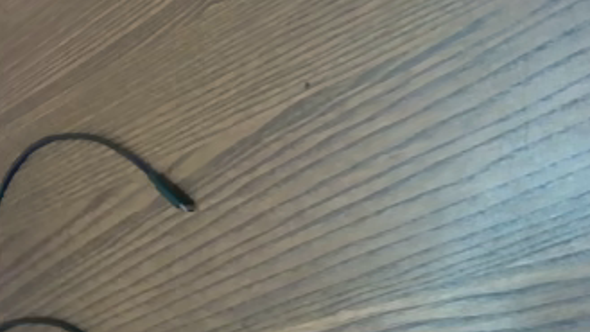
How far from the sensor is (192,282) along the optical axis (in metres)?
0.364

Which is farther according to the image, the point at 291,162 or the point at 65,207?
the point at 65,207

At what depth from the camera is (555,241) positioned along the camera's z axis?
0.850 feet

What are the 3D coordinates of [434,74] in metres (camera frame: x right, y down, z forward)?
(0.072, -0.047, 0.296)

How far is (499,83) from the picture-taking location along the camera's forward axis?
10.97 inches

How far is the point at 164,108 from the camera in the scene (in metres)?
0.388

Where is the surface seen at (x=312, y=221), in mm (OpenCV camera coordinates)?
(11, 31, 325)

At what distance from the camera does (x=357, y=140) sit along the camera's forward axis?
31.5 centimetres

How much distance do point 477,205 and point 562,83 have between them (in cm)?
7.0

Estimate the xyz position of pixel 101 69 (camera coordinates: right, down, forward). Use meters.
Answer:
(-0.133, -0.067, 0.420)

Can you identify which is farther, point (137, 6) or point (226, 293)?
point (137, 6)

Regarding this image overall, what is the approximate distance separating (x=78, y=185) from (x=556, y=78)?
32.1cm

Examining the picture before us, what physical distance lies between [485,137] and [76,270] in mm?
293

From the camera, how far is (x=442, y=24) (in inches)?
11.67

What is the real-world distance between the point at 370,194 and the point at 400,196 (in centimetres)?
1.7

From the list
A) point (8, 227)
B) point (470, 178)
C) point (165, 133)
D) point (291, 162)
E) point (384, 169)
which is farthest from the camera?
point (8, 227)

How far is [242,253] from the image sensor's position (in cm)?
34.7

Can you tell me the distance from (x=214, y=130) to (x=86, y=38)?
13.6 centimetres

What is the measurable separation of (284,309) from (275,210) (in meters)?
0.056

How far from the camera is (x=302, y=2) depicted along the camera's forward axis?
341 mm

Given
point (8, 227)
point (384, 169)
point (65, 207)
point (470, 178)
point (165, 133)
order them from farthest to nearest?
1. point (8, 227)
2. point (65, 207)
3. point (165, 133)
4. point (384, 169)
5. point (470, 178)

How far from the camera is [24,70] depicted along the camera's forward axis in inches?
18.20

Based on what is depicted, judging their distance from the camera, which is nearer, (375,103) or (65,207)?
(375,103)
